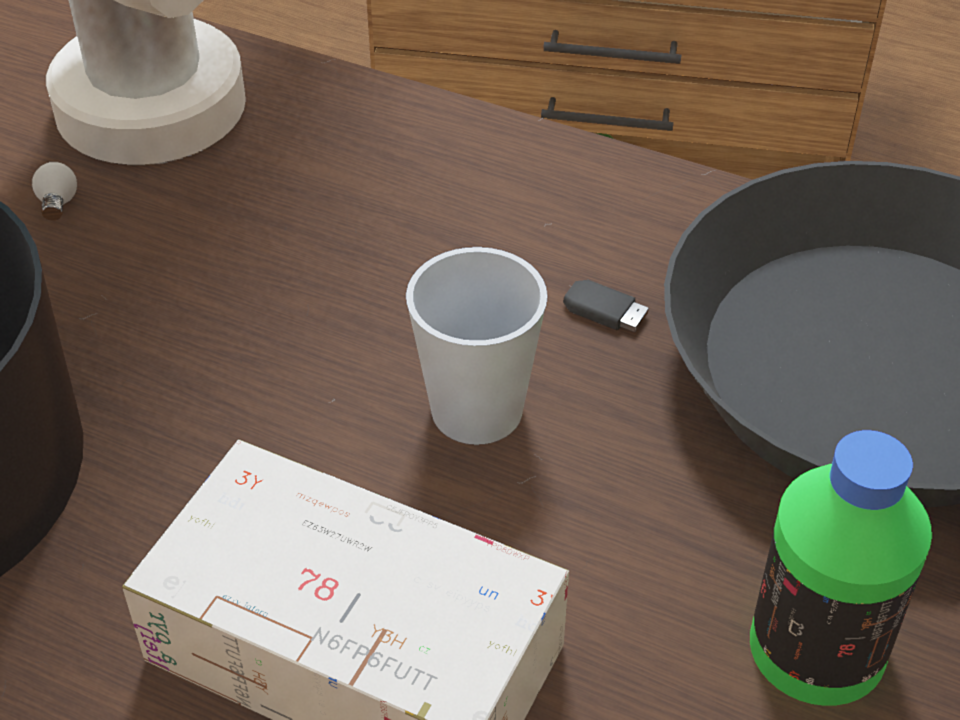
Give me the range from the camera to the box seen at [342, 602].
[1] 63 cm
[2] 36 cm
1
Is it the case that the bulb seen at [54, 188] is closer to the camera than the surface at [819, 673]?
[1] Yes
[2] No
2
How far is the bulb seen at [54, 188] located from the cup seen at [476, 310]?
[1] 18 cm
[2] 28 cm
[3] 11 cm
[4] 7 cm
2
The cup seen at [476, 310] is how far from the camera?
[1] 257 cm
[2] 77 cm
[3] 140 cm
2
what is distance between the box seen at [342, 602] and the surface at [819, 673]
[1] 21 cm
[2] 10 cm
1
